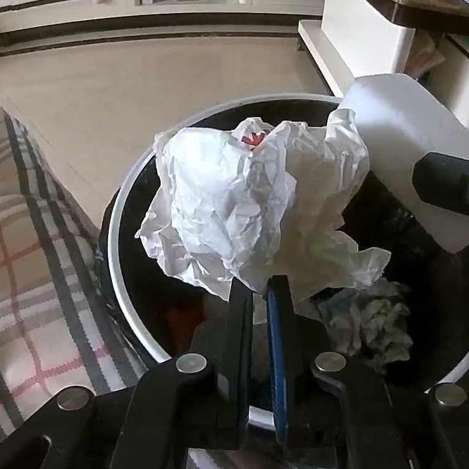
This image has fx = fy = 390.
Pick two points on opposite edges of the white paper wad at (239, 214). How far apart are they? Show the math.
True size ≈ 7.4 cm
Edges: (138, 230), (352, 197)
Size in the image = √((352 − 138)² + (230 − 197)²) = 217 px
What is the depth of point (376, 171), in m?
0.149
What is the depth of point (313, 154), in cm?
11.6
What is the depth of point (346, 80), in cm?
103.9
